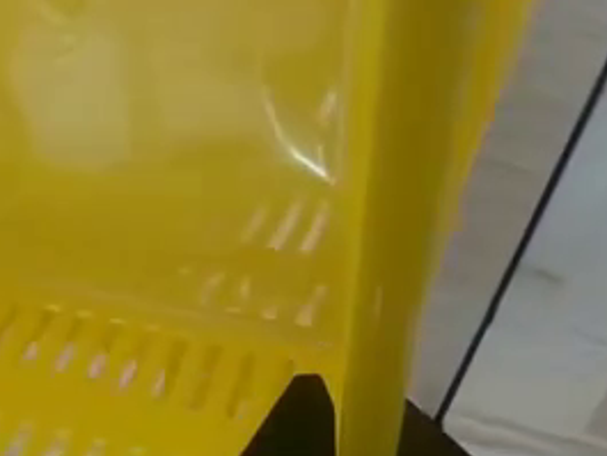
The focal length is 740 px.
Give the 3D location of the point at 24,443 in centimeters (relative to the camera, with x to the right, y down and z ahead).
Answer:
(-7.0, 5.4, 17.7)

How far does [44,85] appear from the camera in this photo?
7.73 inches

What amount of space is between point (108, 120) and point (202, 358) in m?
0.070

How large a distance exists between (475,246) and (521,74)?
0.053 m

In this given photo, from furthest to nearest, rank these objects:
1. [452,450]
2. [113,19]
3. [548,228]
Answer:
1. [548,228]
2. [113,19]
3. [452,450]

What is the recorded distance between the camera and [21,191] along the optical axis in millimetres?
211

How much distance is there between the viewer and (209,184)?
0.663 feet

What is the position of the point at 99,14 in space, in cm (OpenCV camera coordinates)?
(-5.1, -5.3, 18.6)

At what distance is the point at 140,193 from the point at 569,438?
16.7cm

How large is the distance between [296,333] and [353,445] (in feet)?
0.450

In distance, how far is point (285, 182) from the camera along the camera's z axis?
0.649 ft

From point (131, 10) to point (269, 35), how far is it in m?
0.035

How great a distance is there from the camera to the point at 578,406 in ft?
0.822

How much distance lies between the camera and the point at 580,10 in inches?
7.84

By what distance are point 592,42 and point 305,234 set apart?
0.090 meters

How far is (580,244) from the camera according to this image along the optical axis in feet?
0.741

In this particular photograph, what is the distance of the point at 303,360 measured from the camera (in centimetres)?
20.4

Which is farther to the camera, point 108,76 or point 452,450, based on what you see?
point 108,76

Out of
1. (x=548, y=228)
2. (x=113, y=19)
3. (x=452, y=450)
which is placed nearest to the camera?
(x=452, y=450)

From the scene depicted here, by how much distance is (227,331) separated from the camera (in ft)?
0.692

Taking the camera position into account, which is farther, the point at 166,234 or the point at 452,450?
the point at 166,234

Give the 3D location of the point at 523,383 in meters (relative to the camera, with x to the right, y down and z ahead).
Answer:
(0.073, 0.052, 0.249)

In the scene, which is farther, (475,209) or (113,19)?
(475,209)
